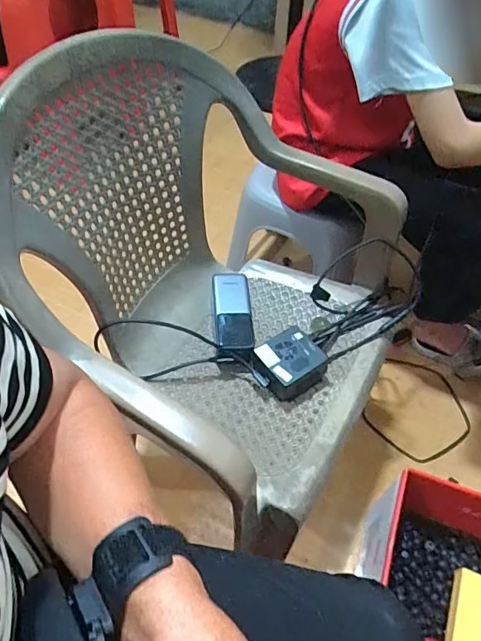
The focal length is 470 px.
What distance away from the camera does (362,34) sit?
2.037ft

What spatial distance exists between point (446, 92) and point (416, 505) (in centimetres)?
58.6

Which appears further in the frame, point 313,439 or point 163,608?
point 313,439

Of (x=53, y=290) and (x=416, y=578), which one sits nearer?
(x=53, y=290)

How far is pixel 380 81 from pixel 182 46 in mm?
289

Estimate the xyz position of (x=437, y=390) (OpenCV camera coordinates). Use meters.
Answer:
(0.421, 0.149, 1.021)

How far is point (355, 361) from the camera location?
677mm

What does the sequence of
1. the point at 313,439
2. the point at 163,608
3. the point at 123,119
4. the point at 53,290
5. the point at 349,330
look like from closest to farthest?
the point at 163,608, the point at 53,290, the point at 123,119, the point at 313,439, the point at 349,330

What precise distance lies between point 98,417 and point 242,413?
0.326 m

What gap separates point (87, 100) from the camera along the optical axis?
1.640 ft

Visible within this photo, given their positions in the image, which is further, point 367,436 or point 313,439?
point 367,436

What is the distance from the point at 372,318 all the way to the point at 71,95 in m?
0.497

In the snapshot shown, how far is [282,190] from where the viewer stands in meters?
0.841

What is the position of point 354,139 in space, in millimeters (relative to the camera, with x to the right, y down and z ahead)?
(188, -299, 779)

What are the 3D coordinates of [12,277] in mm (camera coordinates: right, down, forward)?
(-200, -38, 412)

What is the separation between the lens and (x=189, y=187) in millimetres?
652

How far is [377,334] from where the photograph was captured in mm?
695

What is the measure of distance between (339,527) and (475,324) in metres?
0.540

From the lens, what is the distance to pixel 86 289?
53.7 centimetres

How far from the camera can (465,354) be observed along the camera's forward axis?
3.349 feet

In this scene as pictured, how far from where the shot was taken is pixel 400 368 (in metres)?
1.052

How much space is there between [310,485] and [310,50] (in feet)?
2.012

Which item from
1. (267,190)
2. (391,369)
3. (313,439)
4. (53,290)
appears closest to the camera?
(53,290)
